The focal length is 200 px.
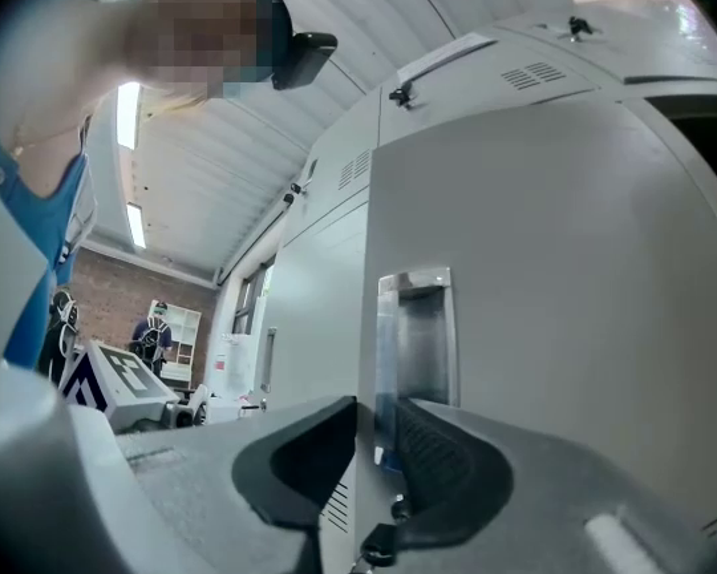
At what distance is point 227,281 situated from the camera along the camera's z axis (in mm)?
3644

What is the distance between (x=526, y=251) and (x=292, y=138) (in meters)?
2.099

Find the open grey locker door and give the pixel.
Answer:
[575,288]

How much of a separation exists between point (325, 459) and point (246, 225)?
10.896 feet

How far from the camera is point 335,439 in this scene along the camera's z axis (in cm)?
8.2

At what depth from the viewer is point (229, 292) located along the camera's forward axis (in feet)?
11.278

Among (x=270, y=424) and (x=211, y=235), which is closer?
(x=270, y=424)

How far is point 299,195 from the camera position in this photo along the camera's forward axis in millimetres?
477

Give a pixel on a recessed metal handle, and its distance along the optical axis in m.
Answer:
[416,334], 0.110 m

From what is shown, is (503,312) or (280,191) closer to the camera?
(503,312)

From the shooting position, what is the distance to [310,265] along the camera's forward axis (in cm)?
30.6

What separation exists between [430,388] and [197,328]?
4940 mm

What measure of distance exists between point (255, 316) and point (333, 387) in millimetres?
3083

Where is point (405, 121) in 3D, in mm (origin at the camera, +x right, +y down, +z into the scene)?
(67, -256, 256)

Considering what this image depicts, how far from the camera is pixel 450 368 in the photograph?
98 millimetres

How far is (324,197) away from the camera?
0.356 metres

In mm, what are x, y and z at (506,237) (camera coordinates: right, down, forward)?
(89, -31, 102)

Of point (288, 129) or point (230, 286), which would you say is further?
point (230, 286)

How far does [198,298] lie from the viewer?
12.257 ft
